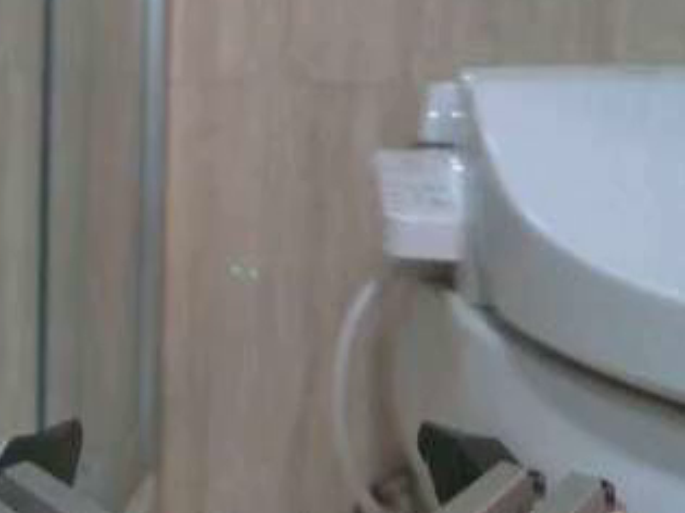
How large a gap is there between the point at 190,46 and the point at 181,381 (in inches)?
14.53

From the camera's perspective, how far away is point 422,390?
749 millimetres

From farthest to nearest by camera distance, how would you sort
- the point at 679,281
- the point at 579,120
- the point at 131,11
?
the point at 131,11 → the point at 579,120 → the point at 679,281

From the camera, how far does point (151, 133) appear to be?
1.019m

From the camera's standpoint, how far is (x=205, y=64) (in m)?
1.012

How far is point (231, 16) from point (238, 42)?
3.0 cm

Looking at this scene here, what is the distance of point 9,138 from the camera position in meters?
0.635

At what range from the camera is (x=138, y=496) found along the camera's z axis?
100.9 centimetres

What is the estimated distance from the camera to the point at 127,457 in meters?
0.991

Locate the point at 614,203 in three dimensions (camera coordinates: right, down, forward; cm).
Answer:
(18.6, -2.9, 53.7)

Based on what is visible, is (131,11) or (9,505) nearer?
(9,505)

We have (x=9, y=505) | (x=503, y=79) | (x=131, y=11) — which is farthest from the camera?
(x=131, y=11)

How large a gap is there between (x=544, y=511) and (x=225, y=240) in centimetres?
89.3

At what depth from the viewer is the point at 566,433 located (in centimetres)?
51.3

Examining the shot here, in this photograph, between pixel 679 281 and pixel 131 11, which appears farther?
pixel 131 11

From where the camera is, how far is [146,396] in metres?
1.031

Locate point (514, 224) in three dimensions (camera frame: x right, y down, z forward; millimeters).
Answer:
(123, -19, 556)

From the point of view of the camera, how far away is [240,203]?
3.354 ft

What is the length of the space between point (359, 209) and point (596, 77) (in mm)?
358

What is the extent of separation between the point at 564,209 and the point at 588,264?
0.059 meters

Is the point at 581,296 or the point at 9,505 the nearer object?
the point at 9,505

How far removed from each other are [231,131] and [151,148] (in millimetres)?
123

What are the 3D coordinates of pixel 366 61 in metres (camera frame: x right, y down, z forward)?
(0.030, -0.208, 1.018)
